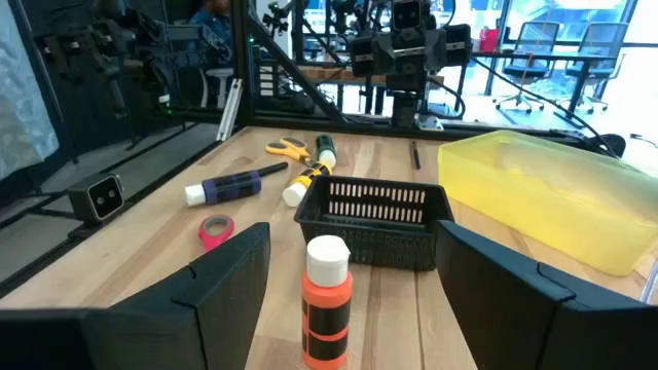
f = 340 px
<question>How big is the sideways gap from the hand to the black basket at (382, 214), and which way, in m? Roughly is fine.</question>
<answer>The lateral shift required before the jaws line up with the black basket at (382, 214) is 0.06 metres to the right.</answer>
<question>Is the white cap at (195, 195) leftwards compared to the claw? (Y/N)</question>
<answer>Y.</answer>
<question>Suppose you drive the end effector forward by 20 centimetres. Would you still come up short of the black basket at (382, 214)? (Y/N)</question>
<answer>Y.</answer>
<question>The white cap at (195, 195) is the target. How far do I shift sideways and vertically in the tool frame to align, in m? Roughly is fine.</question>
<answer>The sideways and vertical offset from the gripper's axis to the white cap at (195, 195) is 0.18 metres to the left and 0.11 metres down.</answer>
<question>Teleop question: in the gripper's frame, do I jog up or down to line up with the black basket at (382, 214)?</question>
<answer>To aim directly at the black basket at (382, 214), the end effector must shift, in its own frame, down.</answer>
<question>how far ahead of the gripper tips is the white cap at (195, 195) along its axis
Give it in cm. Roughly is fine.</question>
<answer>Only counting the approach direction, the white cap at (195, 195) is forward of the fingertip plane by 30 centimetres.</answer>
